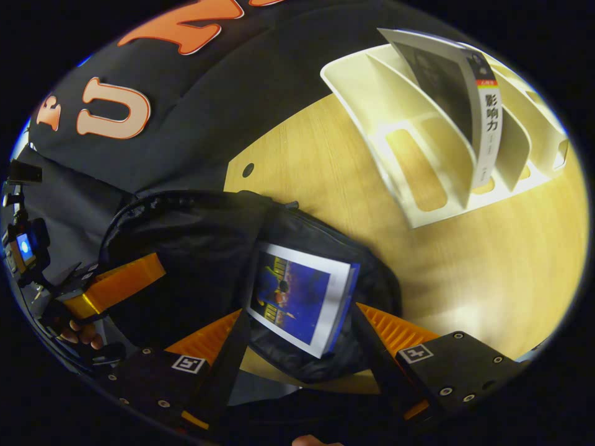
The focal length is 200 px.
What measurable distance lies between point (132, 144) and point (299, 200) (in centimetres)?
61.7

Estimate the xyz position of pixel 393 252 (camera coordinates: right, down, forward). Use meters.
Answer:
(0.134, 0.045, 0.252)

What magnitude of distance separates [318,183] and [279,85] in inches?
13.12

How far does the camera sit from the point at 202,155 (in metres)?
0.644

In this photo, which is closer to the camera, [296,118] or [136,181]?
[296,118]

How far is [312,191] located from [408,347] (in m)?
0.354

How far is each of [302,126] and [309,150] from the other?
0.120 metres

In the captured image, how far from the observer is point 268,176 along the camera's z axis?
0.516 metres

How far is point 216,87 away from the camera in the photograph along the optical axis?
1.182 feet

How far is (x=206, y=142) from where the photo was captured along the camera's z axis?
57.3 centimetres

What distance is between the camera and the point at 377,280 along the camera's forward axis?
232mm

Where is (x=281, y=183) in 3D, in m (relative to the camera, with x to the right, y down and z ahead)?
(-0.037, -0.106, 0.465)

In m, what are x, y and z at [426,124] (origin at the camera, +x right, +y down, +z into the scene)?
(0.228, -0.198, 0.255)

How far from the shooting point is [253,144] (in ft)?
2.117

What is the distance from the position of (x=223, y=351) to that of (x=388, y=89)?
0.397 m

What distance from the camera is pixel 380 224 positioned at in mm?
278

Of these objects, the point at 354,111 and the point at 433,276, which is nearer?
the point at 433,276

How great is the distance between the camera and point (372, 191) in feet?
0.998

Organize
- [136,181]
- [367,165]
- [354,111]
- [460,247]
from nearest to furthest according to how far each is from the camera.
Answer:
[460,247] < [354,111] < [367,165] < [136,181]

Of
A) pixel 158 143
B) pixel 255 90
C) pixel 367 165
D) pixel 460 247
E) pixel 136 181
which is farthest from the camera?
pixel 136 181

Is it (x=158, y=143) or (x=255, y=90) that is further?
(x=158, y=143)

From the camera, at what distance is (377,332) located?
3.71 inches

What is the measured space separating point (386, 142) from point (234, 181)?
505 mm
